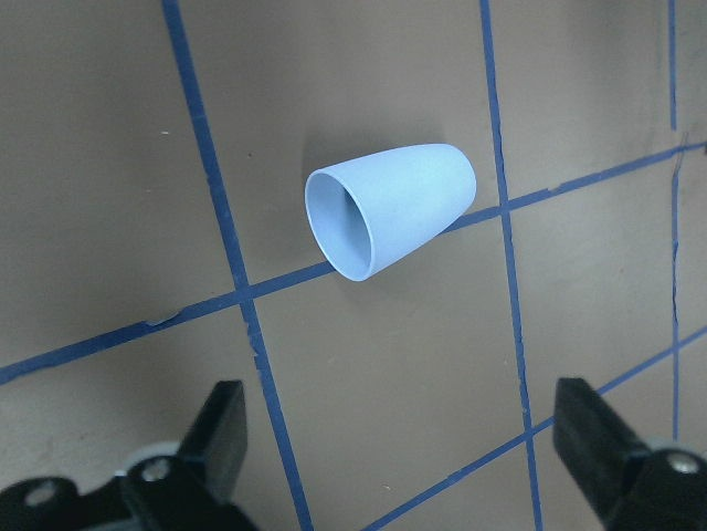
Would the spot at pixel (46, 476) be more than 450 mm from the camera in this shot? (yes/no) No
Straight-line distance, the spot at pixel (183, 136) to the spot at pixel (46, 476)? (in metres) ~0.228 m
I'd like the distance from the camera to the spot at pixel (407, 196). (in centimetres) ~32.2 cm
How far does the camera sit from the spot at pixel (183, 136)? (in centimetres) ~32.3 cm
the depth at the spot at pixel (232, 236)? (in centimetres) ~34.8 cm
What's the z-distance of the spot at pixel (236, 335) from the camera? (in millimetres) ~362 mm
